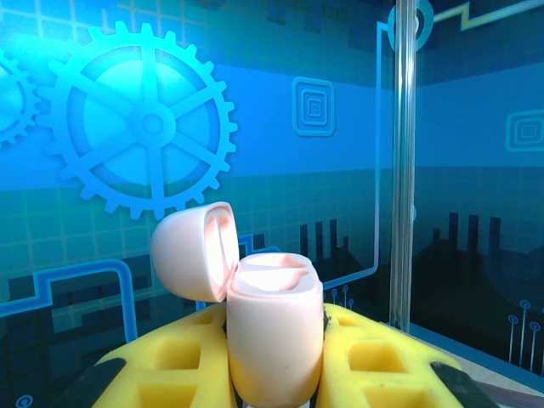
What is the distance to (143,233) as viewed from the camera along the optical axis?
1.663ft

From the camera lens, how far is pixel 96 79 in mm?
454

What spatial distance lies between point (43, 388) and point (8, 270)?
6.71 inches

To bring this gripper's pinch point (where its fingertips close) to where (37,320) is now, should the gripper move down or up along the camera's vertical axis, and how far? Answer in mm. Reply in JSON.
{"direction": "down", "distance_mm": 120}

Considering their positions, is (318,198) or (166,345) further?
(318,198)

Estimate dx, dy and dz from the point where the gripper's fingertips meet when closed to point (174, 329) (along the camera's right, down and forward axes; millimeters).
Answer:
(-24, -5, -17)

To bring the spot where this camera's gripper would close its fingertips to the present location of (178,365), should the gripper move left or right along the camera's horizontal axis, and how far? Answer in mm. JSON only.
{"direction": "left", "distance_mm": 21}

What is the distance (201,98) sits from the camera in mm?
543

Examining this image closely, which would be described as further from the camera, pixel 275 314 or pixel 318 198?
pixel 318 198

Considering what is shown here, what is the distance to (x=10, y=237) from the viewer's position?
41.2 cm

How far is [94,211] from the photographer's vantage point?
46.6cm

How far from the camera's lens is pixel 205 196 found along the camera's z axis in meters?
0.56

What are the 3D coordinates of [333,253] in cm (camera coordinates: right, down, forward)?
(13.9, 11.3, 74.7)

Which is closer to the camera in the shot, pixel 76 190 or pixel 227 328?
pixel 227 328

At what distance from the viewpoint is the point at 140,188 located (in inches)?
19.67

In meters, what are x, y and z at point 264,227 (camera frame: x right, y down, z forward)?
(-0.014, 0.046, 0.635)

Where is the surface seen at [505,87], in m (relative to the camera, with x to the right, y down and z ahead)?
(0.464, -0.230, 0.650)

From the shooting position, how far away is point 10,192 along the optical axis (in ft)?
1.34

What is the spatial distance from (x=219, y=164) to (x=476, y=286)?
62.4 centimetres

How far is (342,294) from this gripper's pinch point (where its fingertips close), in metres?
0.73

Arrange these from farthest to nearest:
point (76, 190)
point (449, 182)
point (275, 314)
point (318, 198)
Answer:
point (449, 182), point (318, 198), point (76, 190), point (275, 314)

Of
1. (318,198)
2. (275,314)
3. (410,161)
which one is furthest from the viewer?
(410,161)

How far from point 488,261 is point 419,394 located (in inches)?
31.18

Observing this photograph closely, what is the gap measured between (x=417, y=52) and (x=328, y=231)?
0.48 meters

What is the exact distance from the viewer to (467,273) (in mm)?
745

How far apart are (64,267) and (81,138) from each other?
0.581 ft

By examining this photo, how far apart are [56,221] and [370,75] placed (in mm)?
690
